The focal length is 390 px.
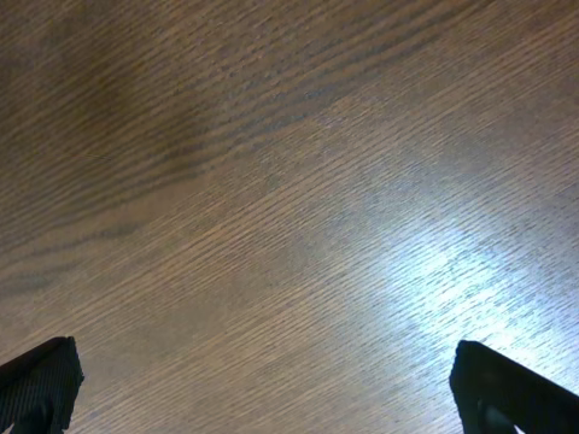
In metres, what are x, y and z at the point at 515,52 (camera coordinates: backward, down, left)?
(-0.189, -0.077, -0.105)

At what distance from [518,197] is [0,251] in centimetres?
25.7

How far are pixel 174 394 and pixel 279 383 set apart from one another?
56 mm

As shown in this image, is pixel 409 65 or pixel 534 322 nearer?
pixel 409 65

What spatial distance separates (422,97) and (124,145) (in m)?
0.141

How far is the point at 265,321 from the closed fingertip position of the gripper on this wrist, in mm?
109

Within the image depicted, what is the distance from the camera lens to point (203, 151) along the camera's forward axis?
181 millimetres

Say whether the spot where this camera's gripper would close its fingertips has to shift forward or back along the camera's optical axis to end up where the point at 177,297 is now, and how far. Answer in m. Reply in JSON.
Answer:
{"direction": "forward", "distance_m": 0.099}

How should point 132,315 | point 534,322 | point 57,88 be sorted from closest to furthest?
point 57,88 → point 132,315 → point 534,322

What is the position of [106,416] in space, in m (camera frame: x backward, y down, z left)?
(-0.203, 0.108, 0.099)

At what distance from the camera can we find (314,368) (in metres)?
0.211

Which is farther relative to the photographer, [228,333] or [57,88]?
[228,333]

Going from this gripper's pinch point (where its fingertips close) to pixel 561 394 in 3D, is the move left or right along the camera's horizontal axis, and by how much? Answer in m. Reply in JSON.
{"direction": "right", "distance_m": 0.053}

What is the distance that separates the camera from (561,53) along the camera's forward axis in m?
0.191

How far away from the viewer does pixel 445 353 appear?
0.218m

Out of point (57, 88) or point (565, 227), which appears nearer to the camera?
point (57, 88)

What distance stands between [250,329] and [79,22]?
0.542 ft

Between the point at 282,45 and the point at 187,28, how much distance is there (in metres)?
0.043

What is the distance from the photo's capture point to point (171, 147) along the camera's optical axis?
0.179 m

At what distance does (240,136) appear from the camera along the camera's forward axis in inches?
7.15

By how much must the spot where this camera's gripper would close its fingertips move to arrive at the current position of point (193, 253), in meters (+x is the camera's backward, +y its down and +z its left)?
(-0.096, -0.016, 0.040)

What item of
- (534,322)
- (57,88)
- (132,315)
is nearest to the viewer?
(57,88)

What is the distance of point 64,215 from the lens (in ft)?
0.588

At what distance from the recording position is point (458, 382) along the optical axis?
3.75 inches

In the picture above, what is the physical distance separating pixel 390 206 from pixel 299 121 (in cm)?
6.1

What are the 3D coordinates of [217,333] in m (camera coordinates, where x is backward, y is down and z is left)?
(-0.201, 0.060, 0.037)

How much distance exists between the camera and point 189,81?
0.174 metres
